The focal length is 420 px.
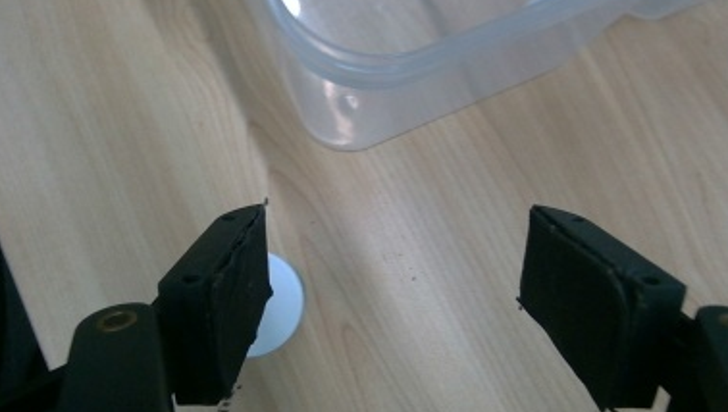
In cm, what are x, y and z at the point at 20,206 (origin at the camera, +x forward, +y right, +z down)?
(20.2, -16.9, 0.0)

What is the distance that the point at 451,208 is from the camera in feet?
0.740

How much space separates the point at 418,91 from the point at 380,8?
0.055 meters

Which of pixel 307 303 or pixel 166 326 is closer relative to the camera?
pixel 166 326

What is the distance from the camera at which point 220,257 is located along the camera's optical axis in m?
0.076

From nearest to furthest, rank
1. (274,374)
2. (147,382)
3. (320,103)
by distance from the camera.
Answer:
(147,382) → (274,374) → (320,103)

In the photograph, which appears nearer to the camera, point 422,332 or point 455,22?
point 422,332

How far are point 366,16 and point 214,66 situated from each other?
9.0cm

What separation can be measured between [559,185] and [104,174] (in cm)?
24.2

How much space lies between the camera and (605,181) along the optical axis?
239mm

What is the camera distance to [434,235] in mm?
222

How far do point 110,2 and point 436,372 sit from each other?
261 millimetres

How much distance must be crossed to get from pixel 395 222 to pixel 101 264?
14.7 centimetres

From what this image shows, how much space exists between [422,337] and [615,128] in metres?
0.166

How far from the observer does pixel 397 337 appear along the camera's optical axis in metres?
0.211

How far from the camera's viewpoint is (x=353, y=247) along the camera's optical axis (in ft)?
0.709

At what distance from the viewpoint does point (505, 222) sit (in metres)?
0.228

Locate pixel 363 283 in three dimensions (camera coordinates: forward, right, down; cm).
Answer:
(21.3, -0.1, 4.0)

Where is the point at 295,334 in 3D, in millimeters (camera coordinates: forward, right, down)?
(205, -34, 63)

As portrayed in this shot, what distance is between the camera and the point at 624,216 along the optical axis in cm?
23.7

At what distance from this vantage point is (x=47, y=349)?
193 mm

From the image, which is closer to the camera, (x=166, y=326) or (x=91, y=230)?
(x=166, y=326)

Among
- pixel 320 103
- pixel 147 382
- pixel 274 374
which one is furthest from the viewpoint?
pixel 320 103
